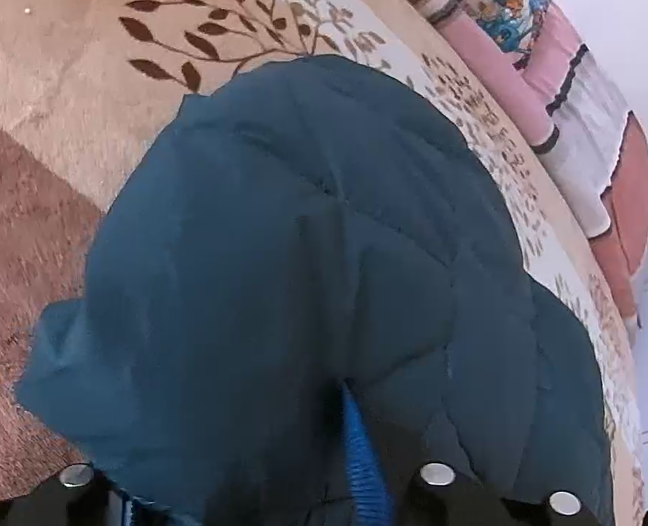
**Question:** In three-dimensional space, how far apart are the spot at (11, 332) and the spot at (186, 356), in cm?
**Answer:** approximately 9.3 centimeters

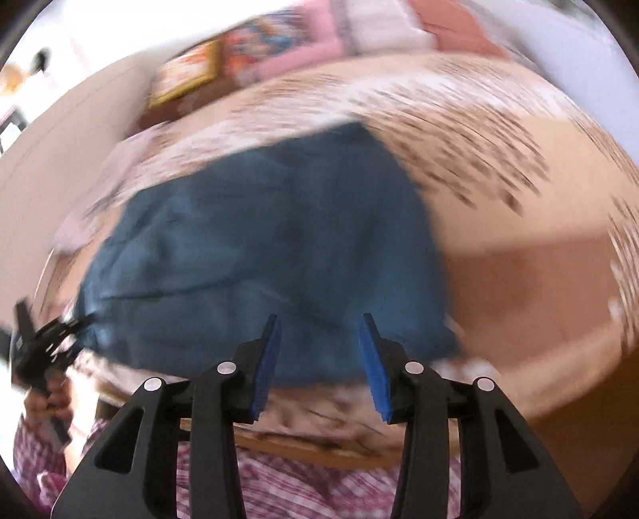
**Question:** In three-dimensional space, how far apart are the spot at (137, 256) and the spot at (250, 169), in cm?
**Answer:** approximately 21.6 centimeters

